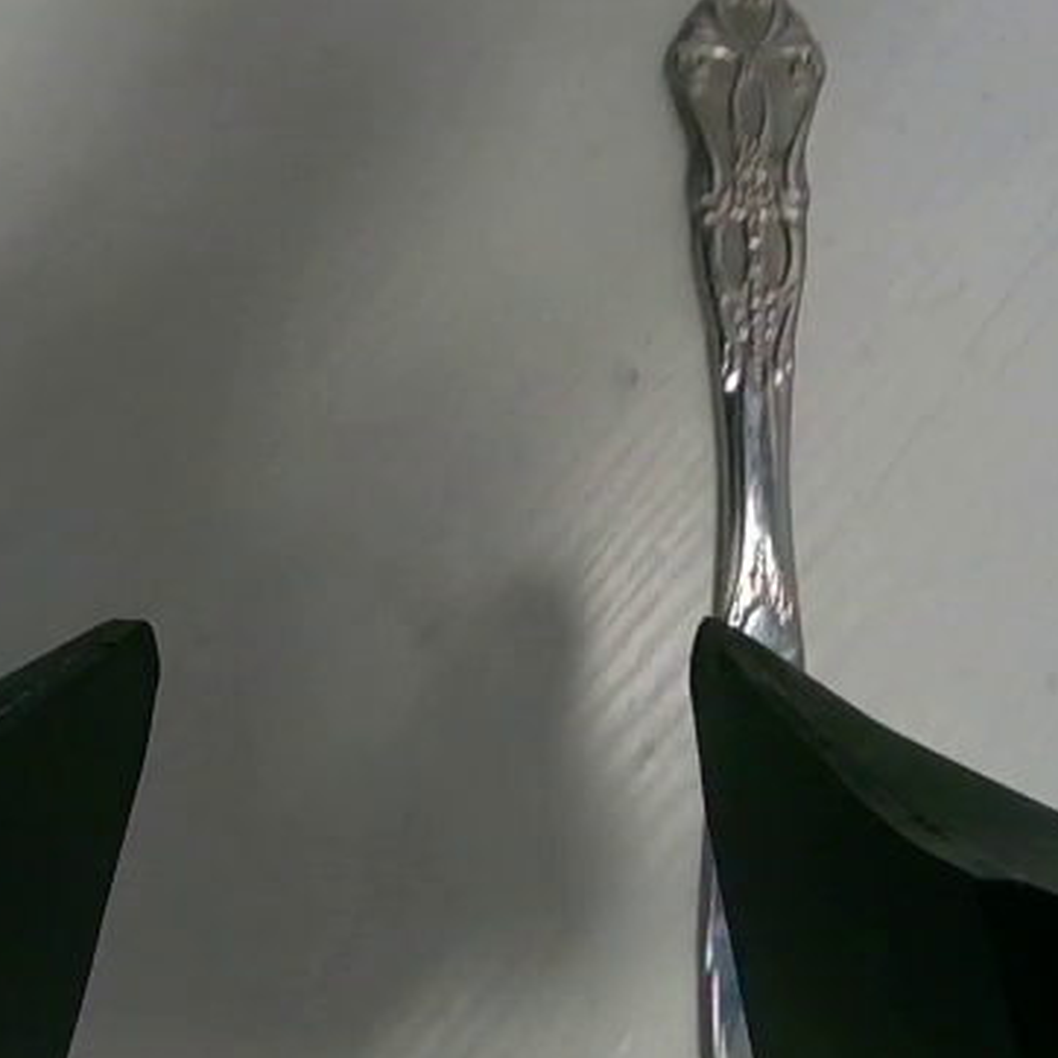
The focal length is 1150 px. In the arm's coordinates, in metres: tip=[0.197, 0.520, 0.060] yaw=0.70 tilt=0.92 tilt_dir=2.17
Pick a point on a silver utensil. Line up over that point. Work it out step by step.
Silver utensil: pixel (743, 56)
Spot straight below the gripper: (399, 631)
Gap right in the image ≈ 0.056 m
Gap up in the image ≈ 0.098 m
Image right, in the arm's axes = (cos(yaw), sin(yaw)) = (cos(0.70), sin(0.70)) = (0.765, 0.644)
Image up, in the arm's axes = (-sin(yaw), cos(yaw)) = (-0.644, 0.765)
Move = gap right × image right + gap up × image up = 0.056 × (0.765, 0.644) + 0.098 × (-0.644, 0.765) = (-0.020, 0.111) m
New position = tip + move = (0.197, 0.520) + (-0.020, 0.111) = (0.177, 0.631) m
Distance to move = √((-0.020)² + 0.111²) = 0.113 m
Lined up before the move (within 0.02 m)? 0.113 ≥ 0.02, so no
